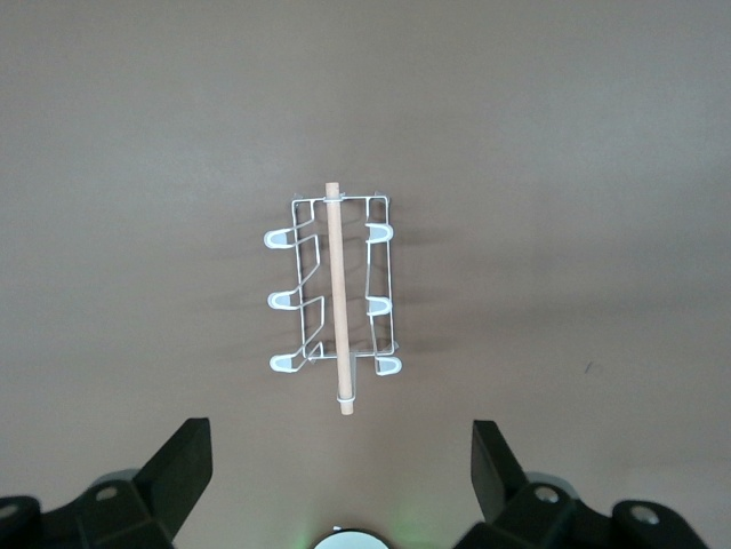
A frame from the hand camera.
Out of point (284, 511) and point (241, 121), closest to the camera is point (241, 121).
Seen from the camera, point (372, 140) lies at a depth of 61 cm.
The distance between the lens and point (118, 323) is 64 cm.
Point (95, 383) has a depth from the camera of 66 cm.
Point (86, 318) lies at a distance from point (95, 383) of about 10 cm.
